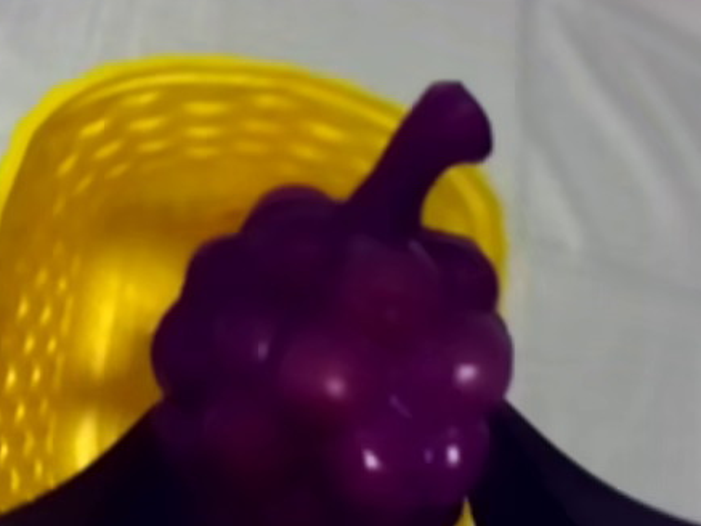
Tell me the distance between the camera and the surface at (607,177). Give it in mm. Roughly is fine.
about 375 millimetres
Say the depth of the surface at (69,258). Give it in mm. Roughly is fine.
about 232 millimetres
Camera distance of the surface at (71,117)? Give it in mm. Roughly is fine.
about 198 millimetres
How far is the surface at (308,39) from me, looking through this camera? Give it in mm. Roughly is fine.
about 334 millimetres
